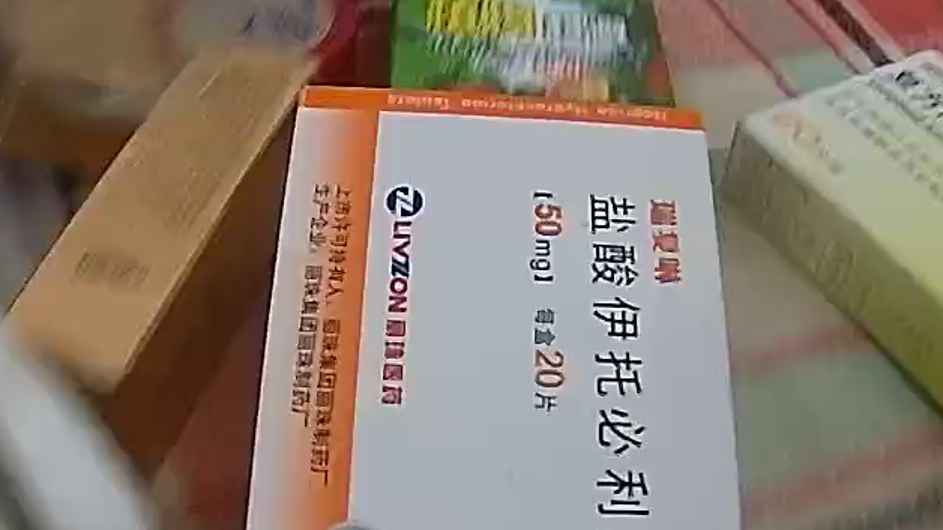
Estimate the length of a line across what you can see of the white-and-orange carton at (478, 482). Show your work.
Real size ≈ 6.3 cm
Edges: (248, 485), (738, 479)
Apparent size = √((738 − 248)² + (485 − 479)²) = 490 px
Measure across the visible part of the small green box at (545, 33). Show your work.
Real size ≈ 6.0 cm
Edges: (391, 23), (661, 41)
Apparent size = √((661 − 391)² + (41 − 23)²) = 271 px
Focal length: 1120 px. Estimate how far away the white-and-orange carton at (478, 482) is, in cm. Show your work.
Distance from the camera = focal length × real size ÷ apparent size = 1120 × 6.3 ÷ 490 = 14.4 cm
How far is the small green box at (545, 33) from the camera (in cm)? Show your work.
Distance from the camera = focal length × real size ÷ apparent size = 1120 × 6.0 ÷ 271 = 24.8 cm
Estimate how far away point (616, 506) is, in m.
0.14
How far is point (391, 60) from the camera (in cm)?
23.4
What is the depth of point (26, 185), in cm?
22.0
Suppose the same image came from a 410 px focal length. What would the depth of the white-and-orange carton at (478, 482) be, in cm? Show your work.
Distance from the camera = focal length × real size ÷ apparent size = 410 × 6.3 ÷ 490 = 5.3 cm
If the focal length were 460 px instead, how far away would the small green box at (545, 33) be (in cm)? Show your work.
Distance from the camera = focal length × real size ÷ apparent size = 460 × 6.0 ÷ 271 = 10.2 cm
